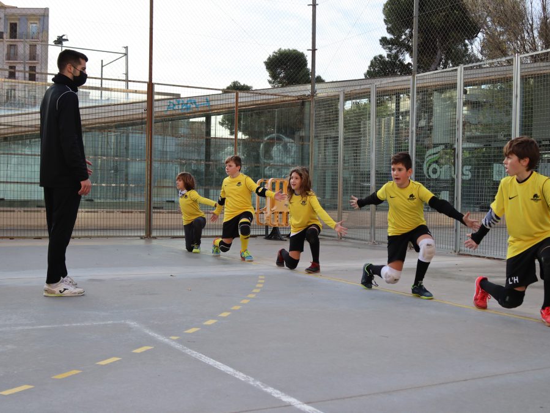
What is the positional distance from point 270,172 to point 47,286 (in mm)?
9558

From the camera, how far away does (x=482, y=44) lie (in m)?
22.9

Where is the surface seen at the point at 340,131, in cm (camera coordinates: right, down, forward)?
(155, -178, 1454)

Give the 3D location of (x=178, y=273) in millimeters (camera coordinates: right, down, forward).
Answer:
(-1272, 890, 8221)

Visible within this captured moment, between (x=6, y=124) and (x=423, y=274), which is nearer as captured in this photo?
(x=423, y=274)

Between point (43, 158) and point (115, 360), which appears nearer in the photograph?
point (115, 360)

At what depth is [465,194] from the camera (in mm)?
11128

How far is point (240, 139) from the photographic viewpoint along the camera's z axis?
1490 cm

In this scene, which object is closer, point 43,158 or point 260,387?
point 260,387

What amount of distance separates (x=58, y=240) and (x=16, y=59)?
200 ft

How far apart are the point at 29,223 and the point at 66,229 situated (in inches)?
317

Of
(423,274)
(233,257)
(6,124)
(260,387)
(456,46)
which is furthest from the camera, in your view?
(456,46)

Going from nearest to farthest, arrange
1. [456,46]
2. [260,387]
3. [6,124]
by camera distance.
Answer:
[260,387] < [6,124] < [456,46]

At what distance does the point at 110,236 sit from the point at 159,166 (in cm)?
190

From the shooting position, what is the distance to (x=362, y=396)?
3277mm

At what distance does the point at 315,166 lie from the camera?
51.3 feet

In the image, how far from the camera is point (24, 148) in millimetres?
13421

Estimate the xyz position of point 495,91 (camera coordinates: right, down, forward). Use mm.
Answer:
(3940, -2050, 10885)

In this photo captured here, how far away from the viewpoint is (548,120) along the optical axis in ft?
32.2

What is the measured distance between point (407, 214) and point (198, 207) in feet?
18.1

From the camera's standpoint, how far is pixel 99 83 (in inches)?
526

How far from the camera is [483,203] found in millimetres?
10878

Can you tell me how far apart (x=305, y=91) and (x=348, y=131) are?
2.85 meters
